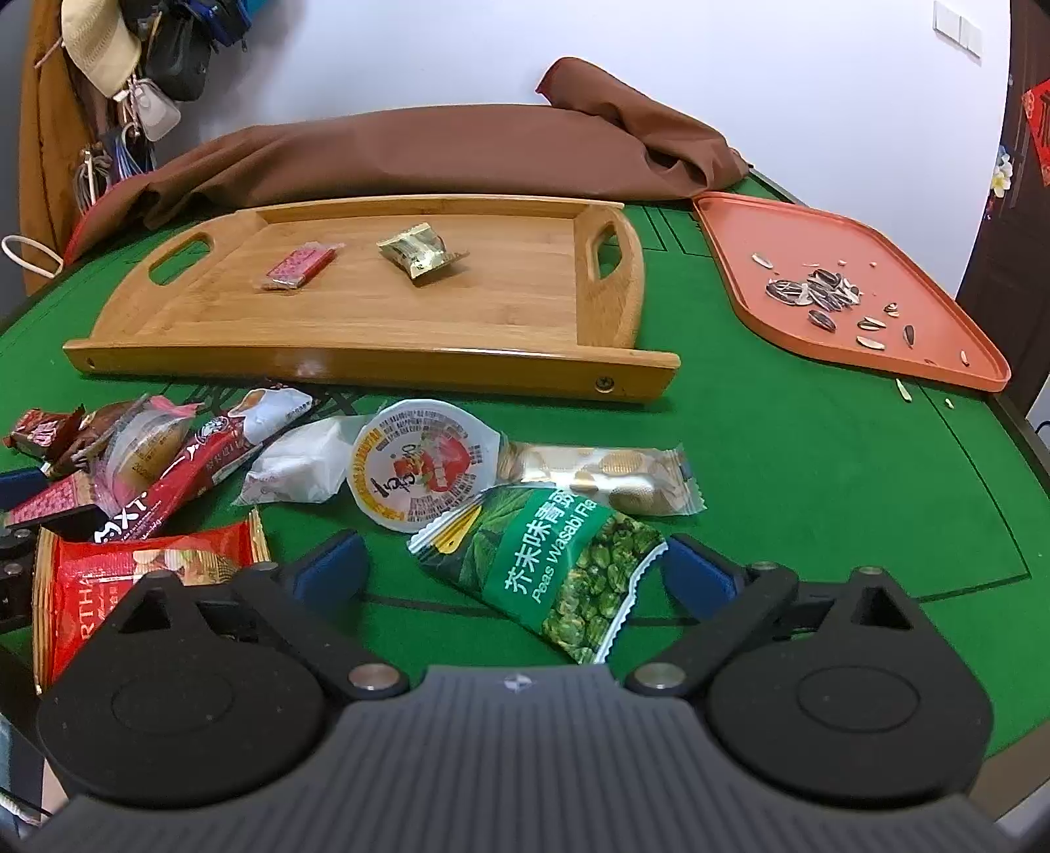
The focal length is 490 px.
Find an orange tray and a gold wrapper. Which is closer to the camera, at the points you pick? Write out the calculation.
Orange tray: pixel (789, 235), depth ~ 43.4 cm
Gold wrapper: pixel (636, 481), depth ~ 16.9 cm
Depths: 16.9 < 43.4
Closer: gold wrapper
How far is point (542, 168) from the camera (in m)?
0.488
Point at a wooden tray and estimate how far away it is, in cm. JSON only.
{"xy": [523, 315], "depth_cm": 26.7}
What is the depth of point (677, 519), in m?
0.175
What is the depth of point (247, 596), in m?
0.074
